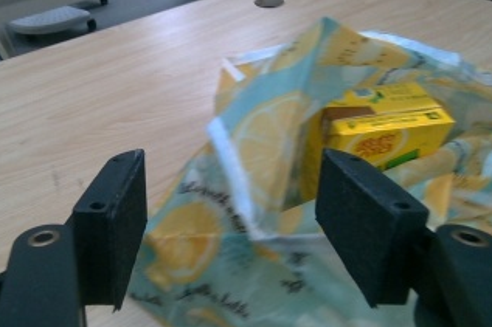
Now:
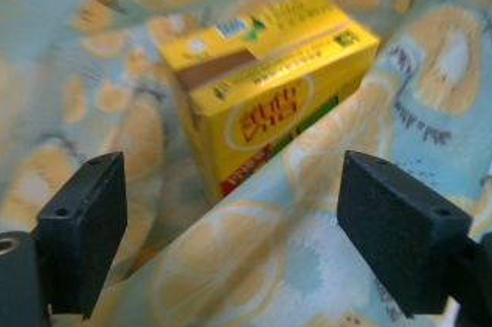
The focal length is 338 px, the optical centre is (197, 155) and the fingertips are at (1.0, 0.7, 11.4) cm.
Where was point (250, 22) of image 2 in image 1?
[374, 92]
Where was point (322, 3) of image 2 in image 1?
[422, 94]
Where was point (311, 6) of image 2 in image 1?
[415, 93]
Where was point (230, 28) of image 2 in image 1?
[362, 93]
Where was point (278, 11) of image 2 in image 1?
[393, 91]
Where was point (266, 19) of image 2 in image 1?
[384, 93]
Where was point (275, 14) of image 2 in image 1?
[391, 92]
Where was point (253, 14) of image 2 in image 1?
[377, 88]
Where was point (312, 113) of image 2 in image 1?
[399, 157]
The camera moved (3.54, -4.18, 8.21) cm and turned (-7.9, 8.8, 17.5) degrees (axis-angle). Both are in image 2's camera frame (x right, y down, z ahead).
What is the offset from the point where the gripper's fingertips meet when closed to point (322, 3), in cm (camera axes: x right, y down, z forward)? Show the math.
Same point in image 1: (422, 94)
Lens distortion: small
With the camera's turn undone = (422, 94) rotated by (7.9, -8.8, -17.5) degrees = (329, -4)
Parallax in x = 329 - 322 = 7 px, too small to triangulate
Estimated depth: about 12.0 cm
Right of the camera = (x - centre x) * depth / focal length = (322 - 197) * 12.0 / 338 = 4.4 cm
Down from the camera = (y - centre y) * depth / focal length = (3 - 155) * 12.0 / 338 = -5.4 cm
Offset = (right, down, depth) - fingertips = (4.4, -5.4, 12.0) - (1.0, 0.7, 11.4) = (3.4, -6.1, 0.6) cm
Between the fingers? no
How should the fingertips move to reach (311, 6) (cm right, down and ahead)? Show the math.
Same point in image 1: (415, 93)
Lens distortion: small, but the parallax is too slight for a reliable depth
Estimated depth: about 12.0 cm
Right of the camera = (x - centre x) * depth / focal length = (311 - 197) * 12.0 / 338 = 4.0 cm
Down from the camera = (y - centre y) * depth / focal length = (6 - 155) * 12.0 / 338 = -5.3 cm
Offset = (right, down, depth) - fingertips = (4.0, -5.3, 12.0) - (1.0, 0.7, 11.4) = (3.0, -6.0, 0.6) cm
Between the fingers? no
